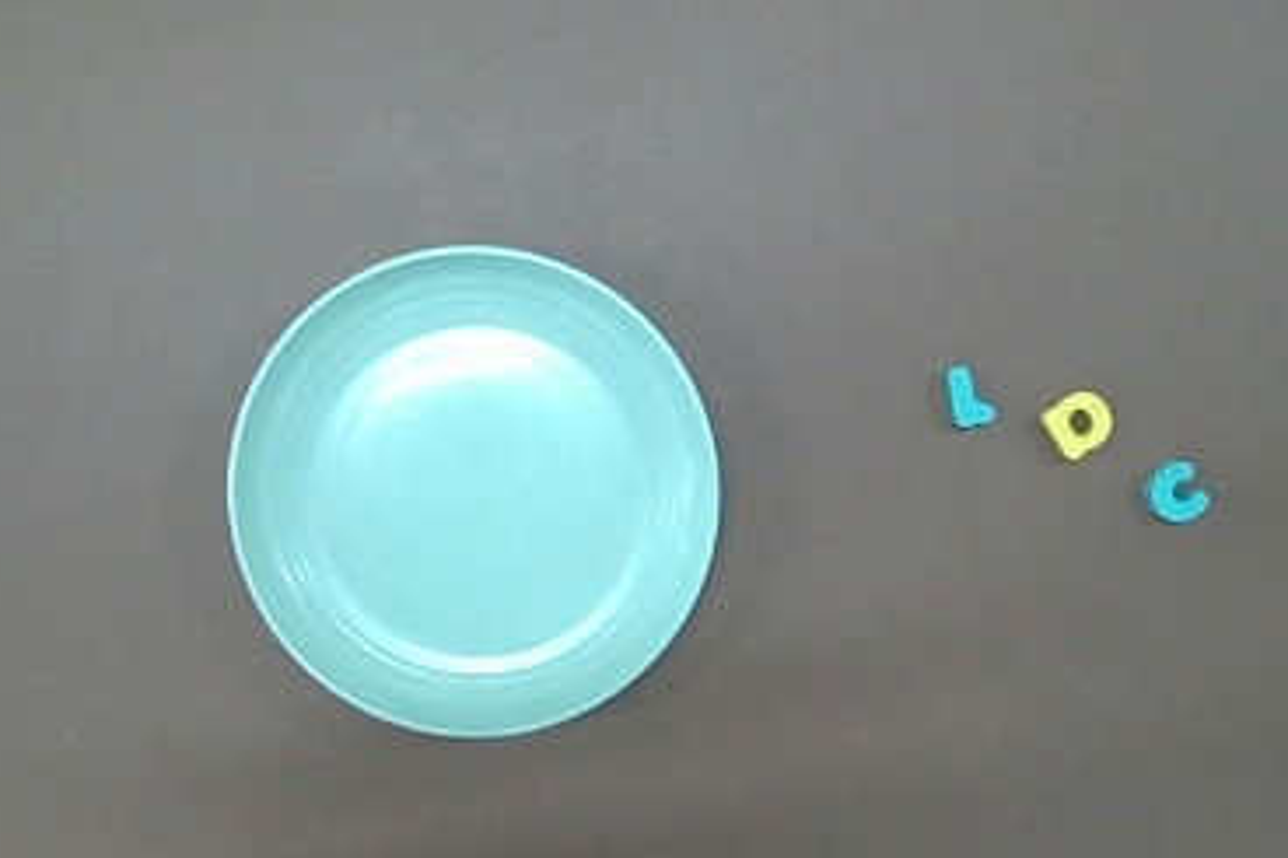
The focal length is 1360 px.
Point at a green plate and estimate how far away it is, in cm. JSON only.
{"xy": [474, 457], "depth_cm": 56.1}
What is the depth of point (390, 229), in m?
0.556
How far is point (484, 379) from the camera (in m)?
0.557
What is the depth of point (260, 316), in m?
0.560
